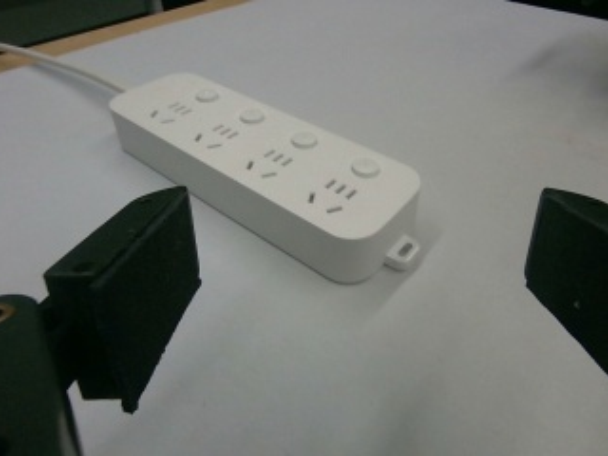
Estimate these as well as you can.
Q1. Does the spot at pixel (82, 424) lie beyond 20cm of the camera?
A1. No

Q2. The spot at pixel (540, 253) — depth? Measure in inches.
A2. It's about 3.7in away.

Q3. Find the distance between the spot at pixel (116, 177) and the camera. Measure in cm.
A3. Its depth is about 27.0cm.

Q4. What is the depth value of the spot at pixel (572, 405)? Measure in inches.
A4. It's roughly 6.2in from the lens.

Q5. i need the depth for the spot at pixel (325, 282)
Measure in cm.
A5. Estimated at 20.6cm.

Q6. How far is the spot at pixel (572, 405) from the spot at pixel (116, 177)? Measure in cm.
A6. approx 27.3cm

